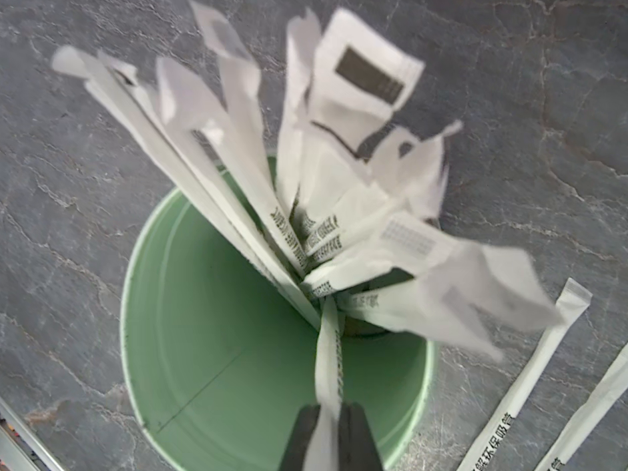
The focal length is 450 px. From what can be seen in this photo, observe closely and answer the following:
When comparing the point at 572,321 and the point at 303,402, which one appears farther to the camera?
the point at 572,321

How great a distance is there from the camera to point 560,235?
256 mm

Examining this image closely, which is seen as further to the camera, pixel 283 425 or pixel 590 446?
pixel 590 446

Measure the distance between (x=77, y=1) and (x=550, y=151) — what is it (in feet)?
1.138

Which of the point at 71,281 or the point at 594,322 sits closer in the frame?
the point at 594,322

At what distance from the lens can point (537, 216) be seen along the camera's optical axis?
0.848ft

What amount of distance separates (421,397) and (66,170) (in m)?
0.322

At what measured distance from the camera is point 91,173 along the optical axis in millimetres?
342

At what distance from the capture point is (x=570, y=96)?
245mm

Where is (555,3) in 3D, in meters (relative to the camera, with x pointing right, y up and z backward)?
(0.138, 0.124, -0.240)

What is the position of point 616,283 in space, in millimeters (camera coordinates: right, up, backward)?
(169, -24, -252)

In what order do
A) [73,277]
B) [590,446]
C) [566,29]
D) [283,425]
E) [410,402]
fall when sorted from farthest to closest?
[73,277] > [590,446] > [566,29] > [283,425] > [410,402]

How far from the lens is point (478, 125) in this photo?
0.260m

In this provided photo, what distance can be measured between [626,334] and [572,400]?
1.84 inches

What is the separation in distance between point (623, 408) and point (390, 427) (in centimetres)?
19.3

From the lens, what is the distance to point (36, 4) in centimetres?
33.9

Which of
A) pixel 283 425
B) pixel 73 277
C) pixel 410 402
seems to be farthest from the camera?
pixel 73 277

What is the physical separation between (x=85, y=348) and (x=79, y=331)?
0.013m

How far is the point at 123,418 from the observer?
359 mm

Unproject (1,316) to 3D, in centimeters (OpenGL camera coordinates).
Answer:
(-25.5, -5.9, -38.3)

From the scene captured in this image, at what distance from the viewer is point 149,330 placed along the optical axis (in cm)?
16.6

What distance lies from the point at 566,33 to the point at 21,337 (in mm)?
443

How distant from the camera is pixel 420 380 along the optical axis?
135 mm
